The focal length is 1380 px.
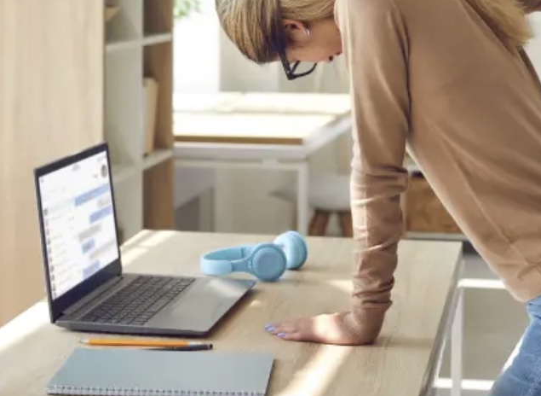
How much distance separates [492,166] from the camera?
175 centimetres

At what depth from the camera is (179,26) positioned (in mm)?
6302

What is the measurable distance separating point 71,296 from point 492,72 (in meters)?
0.74

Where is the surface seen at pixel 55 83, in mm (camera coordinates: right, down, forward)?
(-511, -273, 3293)

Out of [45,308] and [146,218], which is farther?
[146,218]

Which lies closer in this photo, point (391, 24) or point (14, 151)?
point (391, 24)

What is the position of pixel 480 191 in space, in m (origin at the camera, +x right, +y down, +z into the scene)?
(0.27, -0.01, 1.77)

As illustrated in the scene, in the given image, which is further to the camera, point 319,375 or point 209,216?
point 209,216

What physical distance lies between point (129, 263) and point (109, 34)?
1.34 m

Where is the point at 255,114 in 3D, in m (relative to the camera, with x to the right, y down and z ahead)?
(-0.06, -0.31, 5.12)

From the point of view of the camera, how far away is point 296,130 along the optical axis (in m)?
4.51

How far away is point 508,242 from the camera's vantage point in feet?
5.88

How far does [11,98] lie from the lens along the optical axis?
329cm

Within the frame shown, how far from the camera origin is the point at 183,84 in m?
6.29

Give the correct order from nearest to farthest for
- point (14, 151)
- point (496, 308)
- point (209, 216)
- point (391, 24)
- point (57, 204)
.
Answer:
point (391, 24) < point (57, 204) < point (14, 151) < point (496, 308) < point (209, 216)

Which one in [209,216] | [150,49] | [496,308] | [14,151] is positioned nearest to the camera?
[14,151]

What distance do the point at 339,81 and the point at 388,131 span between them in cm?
506

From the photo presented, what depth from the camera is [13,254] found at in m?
3.33

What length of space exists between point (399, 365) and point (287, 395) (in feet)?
0.65

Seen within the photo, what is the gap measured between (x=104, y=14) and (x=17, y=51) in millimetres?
224

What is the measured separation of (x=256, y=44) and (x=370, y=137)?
0.69 feet

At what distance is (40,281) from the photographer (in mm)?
3327

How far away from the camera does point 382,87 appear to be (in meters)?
1.74
